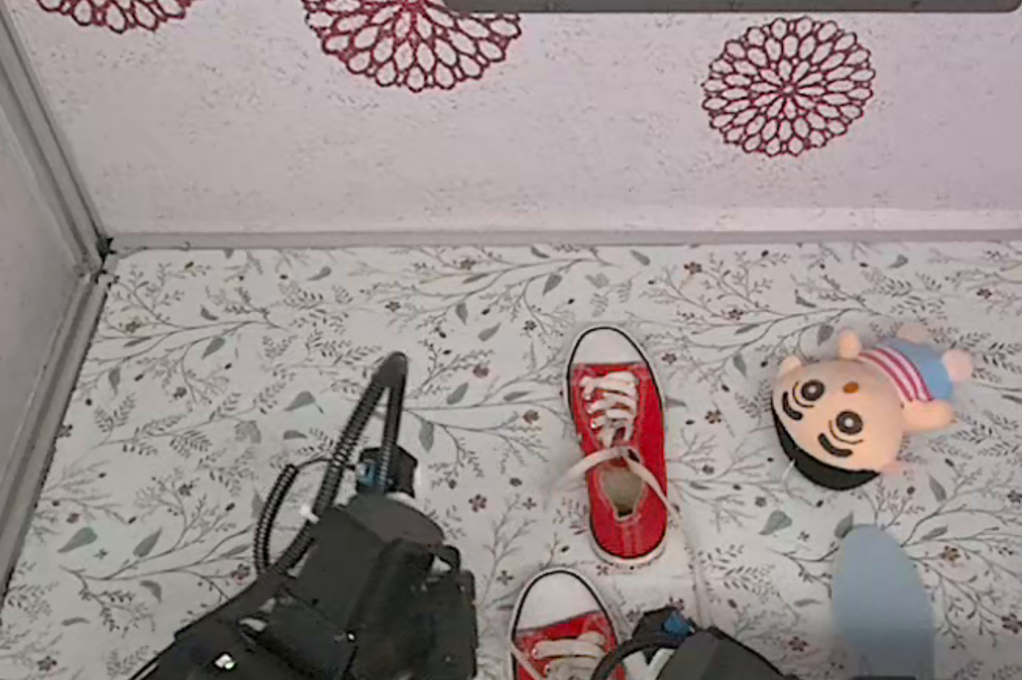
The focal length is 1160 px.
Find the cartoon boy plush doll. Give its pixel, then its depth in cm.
(843, 415), 99.2 cm
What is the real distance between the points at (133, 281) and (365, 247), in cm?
24.2
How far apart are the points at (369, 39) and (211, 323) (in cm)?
32.6
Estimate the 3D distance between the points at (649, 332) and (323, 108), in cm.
39.3
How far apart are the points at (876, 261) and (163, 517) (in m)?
0.748
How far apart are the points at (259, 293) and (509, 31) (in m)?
0.375
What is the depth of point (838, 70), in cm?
114.0
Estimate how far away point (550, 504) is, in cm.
103.0
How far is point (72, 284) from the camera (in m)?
1.268
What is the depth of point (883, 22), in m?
1.090
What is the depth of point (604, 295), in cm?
119.5
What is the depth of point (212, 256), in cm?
122.7
